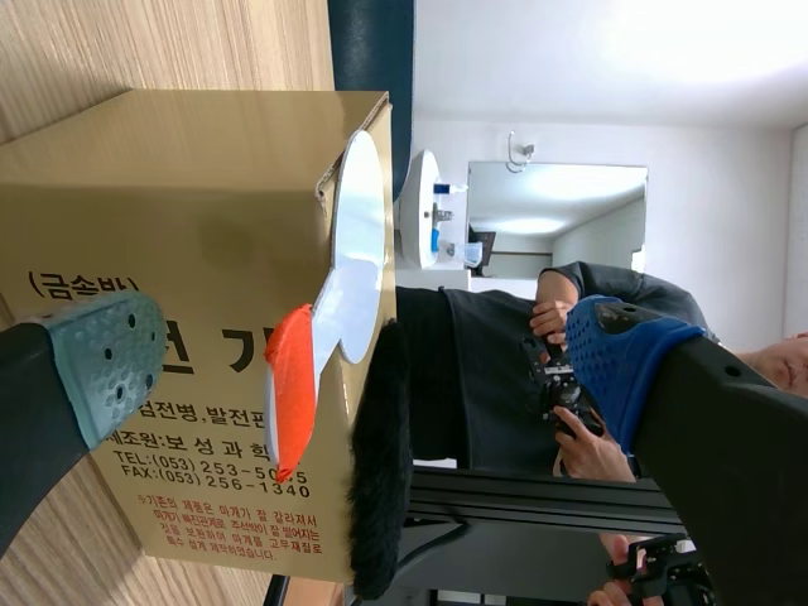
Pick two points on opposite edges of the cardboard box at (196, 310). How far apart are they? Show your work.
Physical size ≈ 19.4 cm
Edges: (196, 92), (196, 559)
Size in the image = 559 - 92 = 467 px
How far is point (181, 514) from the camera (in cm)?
19.8
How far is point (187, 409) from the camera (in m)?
0.159
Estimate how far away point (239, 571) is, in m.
0.336
